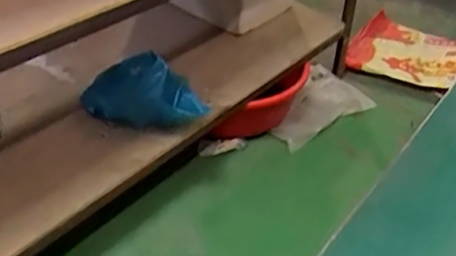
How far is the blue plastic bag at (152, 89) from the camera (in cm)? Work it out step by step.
Edges: (82, 106), (210, 107)
True span ≈ 27.1 cm
Span in the image = √((210 − 82)² + (107 − 106)²) = 128 px
Focal length ≈ 580 px
Distance from the camera = focal length × true span ÷ span in the image = 580 × 27.1 ÷ 128 = 122.8 cm
